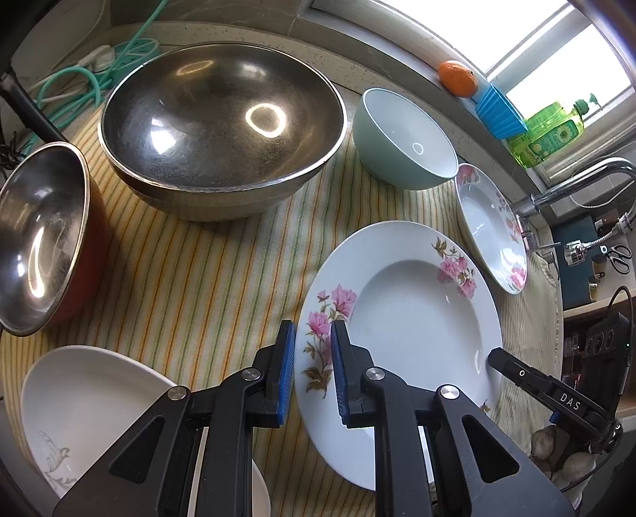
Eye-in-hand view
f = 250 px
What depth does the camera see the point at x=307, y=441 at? 134 millimeters
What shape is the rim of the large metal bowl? Round
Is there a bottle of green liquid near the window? Yes, a bottle of green liquid is near the window.
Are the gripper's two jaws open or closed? The gripper's jaws are open, with a gap between them.
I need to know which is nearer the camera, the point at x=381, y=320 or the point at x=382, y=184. the point at x=381, y=320
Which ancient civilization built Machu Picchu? The Inca civilization built Machu Picchu.
